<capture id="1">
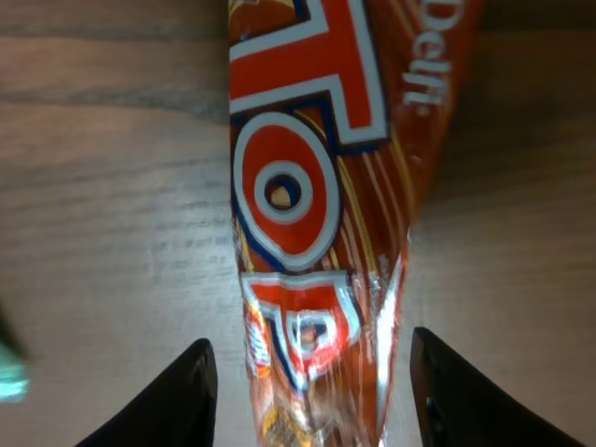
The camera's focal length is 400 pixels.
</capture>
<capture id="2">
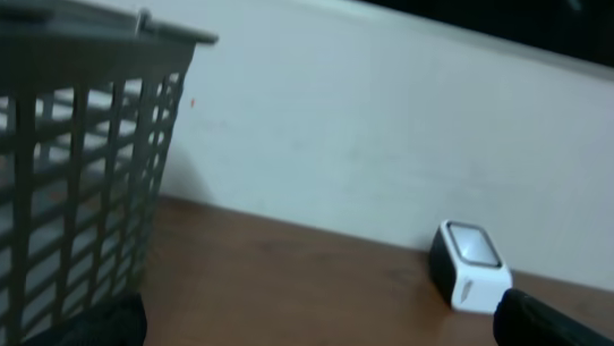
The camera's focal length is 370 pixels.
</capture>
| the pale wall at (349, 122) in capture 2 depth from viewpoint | 57.0 centimetres. |
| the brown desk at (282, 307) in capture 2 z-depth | 42.3 centimetres. |
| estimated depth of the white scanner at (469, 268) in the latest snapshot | 48.2 centimetres. |
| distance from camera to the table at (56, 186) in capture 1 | 10.7 centimetres. |
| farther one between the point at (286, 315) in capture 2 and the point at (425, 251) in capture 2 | The point at (425, 251) in capture 2. |
